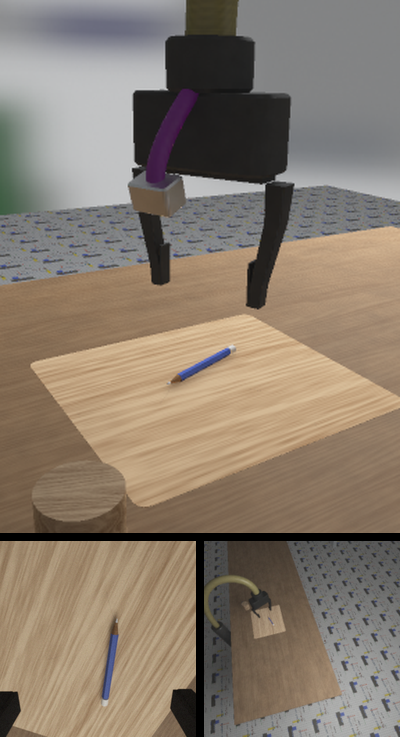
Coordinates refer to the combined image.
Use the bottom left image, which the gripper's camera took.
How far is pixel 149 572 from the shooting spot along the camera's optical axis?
0.162 metres

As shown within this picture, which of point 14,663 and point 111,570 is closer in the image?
point 111,570

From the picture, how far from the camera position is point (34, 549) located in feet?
0.510

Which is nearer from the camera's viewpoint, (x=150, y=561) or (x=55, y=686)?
(x=150, y=561)

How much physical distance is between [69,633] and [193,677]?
5.75 inches

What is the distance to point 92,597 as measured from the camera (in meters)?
0.169

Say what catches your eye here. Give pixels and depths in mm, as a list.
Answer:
- pencil (109, 665): 184 mm

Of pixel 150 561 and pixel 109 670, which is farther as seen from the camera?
pixel 109 670

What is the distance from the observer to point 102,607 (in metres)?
0.172

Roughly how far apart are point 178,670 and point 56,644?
13.6 centimetres

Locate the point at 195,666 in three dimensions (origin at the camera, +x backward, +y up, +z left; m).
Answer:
(-0.194, -0.030, -0.108)

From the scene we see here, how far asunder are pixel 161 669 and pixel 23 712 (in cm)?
16.8

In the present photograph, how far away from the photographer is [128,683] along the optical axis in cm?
20.1

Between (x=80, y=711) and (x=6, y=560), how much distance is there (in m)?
0.175

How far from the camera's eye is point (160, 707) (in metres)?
0.212

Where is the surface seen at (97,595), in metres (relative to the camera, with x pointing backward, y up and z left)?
(-0.169, 0.041, 0.000)

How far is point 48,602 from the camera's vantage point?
0.170 metres

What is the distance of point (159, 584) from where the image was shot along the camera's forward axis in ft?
0.543
